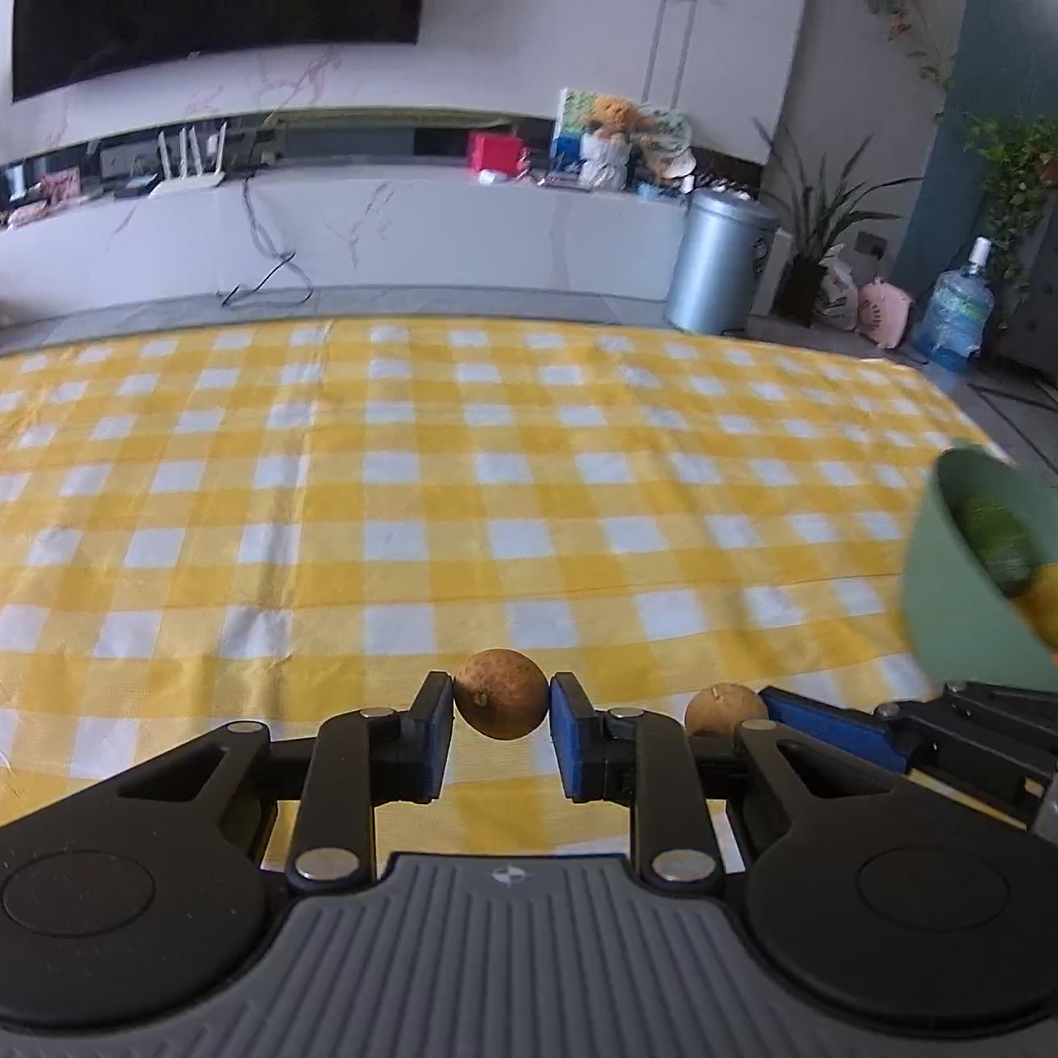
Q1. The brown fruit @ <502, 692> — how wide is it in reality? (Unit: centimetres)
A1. about 2.5 centimetres

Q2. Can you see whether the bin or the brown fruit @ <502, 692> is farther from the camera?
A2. the bin

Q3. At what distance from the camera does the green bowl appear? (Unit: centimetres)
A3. about 22.5 centimetres

